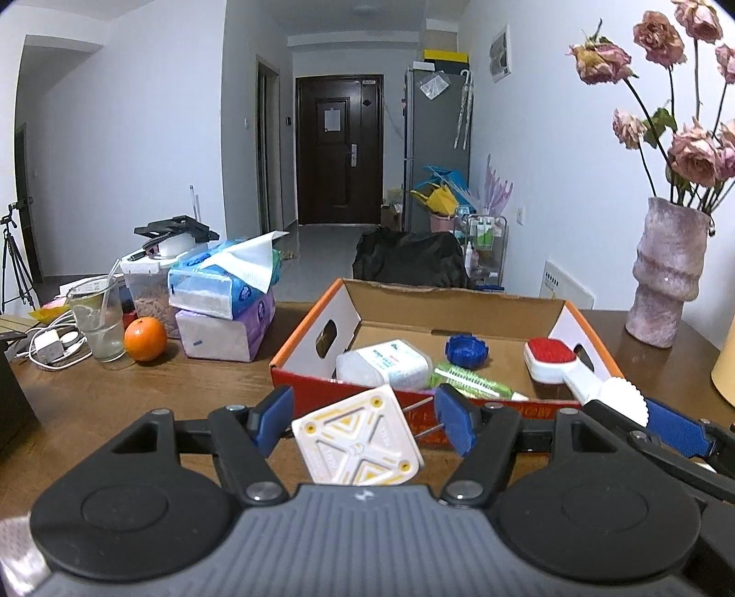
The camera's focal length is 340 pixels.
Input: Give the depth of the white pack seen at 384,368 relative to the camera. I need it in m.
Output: 0.328
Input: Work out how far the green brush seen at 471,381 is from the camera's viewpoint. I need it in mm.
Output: 328
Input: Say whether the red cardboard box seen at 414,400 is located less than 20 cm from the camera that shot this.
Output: Nope.
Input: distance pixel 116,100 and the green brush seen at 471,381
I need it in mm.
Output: 3374
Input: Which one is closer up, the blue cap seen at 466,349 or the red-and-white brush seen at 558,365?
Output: red-and-white brush
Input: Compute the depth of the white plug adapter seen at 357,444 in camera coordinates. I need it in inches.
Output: 4.8
